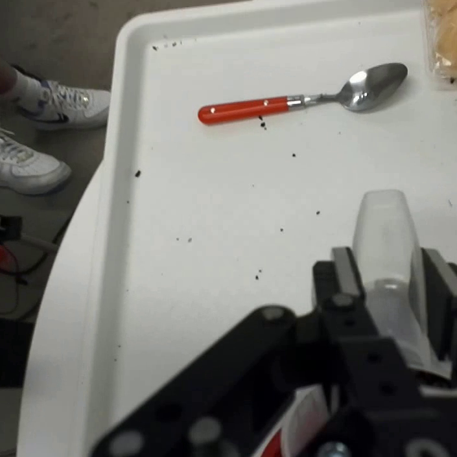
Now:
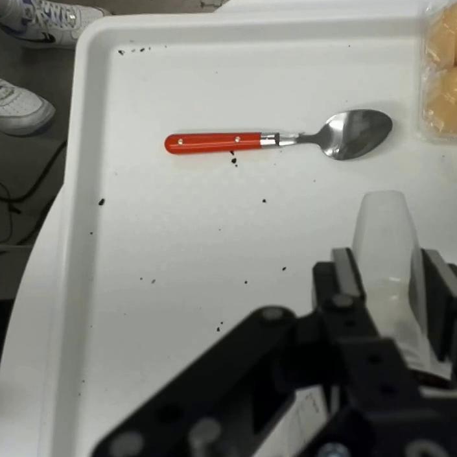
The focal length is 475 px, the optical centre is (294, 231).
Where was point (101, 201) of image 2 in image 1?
[137, 173]
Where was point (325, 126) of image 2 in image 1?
[346, 85]
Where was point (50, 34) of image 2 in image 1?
[64, 114]
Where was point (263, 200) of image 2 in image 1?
[292, 155]
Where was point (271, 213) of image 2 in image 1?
[299, 168]
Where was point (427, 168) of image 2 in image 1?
[442, 111]
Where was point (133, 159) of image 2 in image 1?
[168, 134]
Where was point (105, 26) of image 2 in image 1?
[141, 23]
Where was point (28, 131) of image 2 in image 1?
[45, 190]
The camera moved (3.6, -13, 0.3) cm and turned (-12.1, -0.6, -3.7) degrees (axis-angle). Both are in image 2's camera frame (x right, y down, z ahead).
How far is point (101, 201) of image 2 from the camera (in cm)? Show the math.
Match in image 1: (137, 173)
Lens distortion: small
With the camera's turn undone = (137, 173) rotated by (12.1, 0.6, 3.7) degrees = (142, 57)
Disparity in y = 57 - 201 = -144 px
Pixels from centre = 57 - 231 = -174 px
Depth = (focal length * move down - pixels from centre * move ahead) / disparity = (475 * (-13) - (-174) * 0.3) / (-144) = (-6175 - (-52.2)) / (-144) = -6122.8 / (-144) = 42.5 cm
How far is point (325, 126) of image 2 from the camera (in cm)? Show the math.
Match in image 1: (346, 85)
Lens distortion: small
With the camera's turn undone = (346, 85) rotated by (12.1, 0.6, 3.7) degrees = (370, -30)
Disparity in y = -30 - 126 = -156 px
Pixels from centre = -30 - 231 = -261 px
Depth = (focal length * move down - pixels from centre * move ahead) / disparity = (475 * (-13) - (-261) * 0.3) / (-156) = (-6175 - (-78.3)) / (-156) = -6096.7 / (-156) = 39.1 cm
